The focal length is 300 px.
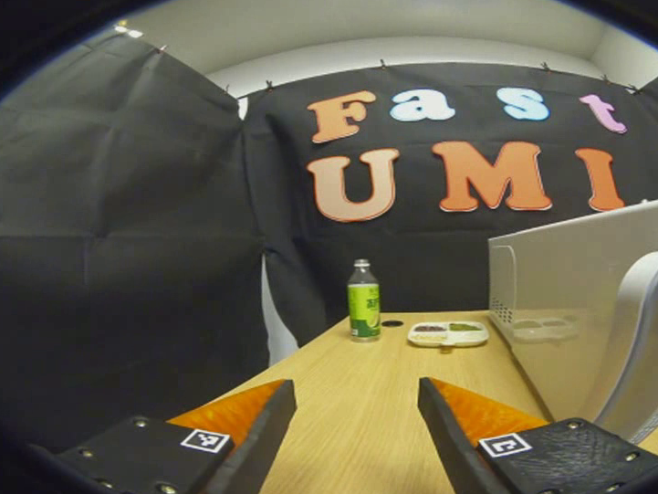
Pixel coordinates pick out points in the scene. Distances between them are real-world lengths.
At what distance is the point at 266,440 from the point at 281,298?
1038 mm

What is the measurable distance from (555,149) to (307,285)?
107.2 cm

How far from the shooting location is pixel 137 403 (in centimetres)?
49.6

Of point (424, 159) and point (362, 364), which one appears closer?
point (362, 364)

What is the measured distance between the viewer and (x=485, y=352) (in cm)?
42.4

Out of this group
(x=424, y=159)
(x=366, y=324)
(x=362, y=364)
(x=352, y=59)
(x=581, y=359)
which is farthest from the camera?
(x=352, y=59)

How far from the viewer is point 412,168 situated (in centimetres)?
90.9

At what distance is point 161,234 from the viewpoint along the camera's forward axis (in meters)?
0.702

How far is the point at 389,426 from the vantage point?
24.4 centimetres

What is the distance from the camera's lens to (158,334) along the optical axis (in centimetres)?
62.3

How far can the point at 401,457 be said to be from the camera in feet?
0.606

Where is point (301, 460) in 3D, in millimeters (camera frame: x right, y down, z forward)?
(-30, 212, 192)

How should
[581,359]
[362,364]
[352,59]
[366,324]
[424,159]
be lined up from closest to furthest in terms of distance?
1. [581,359]
2. [362,364]
3. [366,324]
4. [424,159]
5. [352,59]

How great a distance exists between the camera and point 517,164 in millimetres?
757

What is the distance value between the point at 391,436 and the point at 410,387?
121mm

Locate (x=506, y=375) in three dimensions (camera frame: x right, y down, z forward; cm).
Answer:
(24.7, 20.3, 31.7)

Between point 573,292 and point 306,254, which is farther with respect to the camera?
point 306,254

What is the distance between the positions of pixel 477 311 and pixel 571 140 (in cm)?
75.4

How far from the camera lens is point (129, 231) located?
598mm

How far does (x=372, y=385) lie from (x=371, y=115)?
1003mm

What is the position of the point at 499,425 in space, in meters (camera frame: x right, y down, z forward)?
(0.065, 0.077, 0.078)

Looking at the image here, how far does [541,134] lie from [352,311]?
896mm

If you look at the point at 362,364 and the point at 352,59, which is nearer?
the point at 362,364
